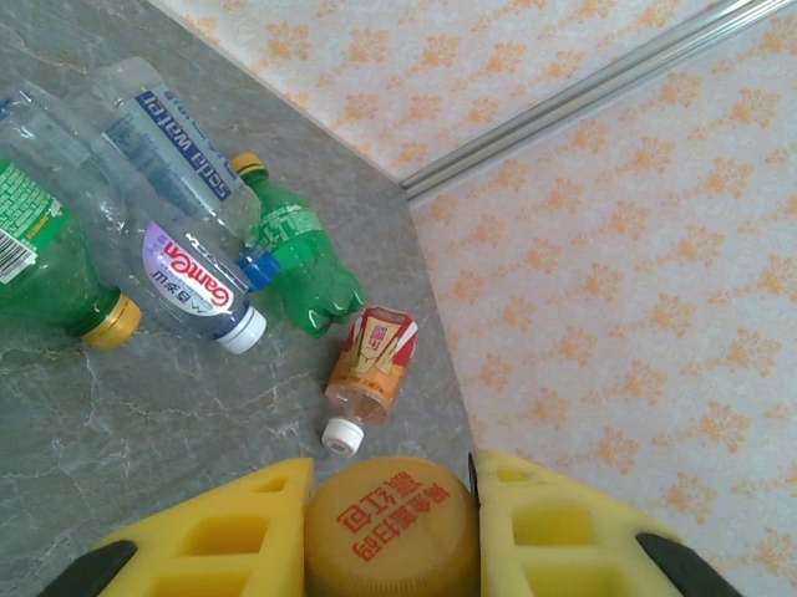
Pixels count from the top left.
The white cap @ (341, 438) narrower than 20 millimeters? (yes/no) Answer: no
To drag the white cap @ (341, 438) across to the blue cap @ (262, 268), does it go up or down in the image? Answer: up
